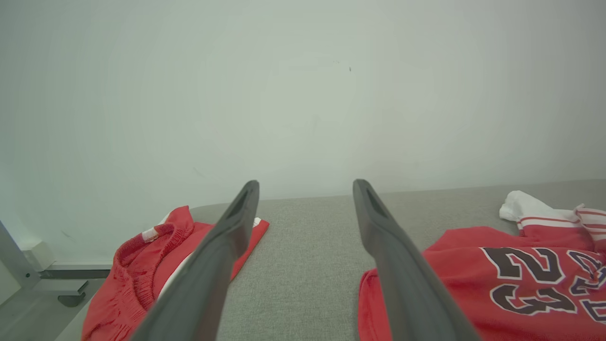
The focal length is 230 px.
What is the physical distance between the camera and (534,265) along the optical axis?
0.723 feet

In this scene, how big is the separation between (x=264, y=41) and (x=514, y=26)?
56.9 cm

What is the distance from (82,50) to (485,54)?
0.93m

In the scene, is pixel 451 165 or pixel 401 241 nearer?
pixel 401 241

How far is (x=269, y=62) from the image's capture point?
50.9 cm

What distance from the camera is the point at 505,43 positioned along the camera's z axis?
0.50 meters

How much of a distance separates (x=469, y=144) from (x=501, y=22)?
0.28 metres

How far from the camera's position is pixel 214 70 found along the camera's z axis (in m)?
0.51

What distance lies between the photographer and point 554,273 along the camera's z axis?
0.22 meters

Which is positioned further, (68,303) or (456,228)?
(68,303)

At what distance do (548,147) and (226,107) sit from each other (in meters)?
0.86

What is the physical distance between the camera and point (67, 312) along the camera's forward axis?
598 mm

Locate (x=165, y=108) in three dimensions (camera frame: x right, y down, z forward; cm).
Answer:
(-33.6, -17.1, 53.7)

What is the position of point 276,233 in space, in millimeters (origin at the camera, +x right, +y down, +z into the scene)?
(-44, 85, 352)

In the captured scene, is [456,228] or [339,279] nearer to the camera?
[339,279]

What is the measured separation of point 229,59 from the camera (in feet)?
1.66

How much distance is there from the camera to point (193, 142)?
1.859 ft

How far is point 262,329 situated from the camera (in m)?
0.22

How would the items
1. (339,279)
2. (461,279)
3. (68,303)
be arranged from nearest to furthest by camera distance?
(461,279), (339,279), (68,303)

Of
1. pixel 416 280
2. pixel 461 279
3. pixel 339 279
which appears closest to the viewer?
pixel 416 280

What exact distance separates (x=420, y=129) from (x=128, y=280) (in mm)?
635

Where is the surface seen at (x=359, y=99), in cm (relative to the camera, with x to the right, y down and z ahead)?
(13.0, -19.1, 53.9)

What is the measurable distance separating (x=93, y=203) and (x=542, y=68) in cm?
122.9
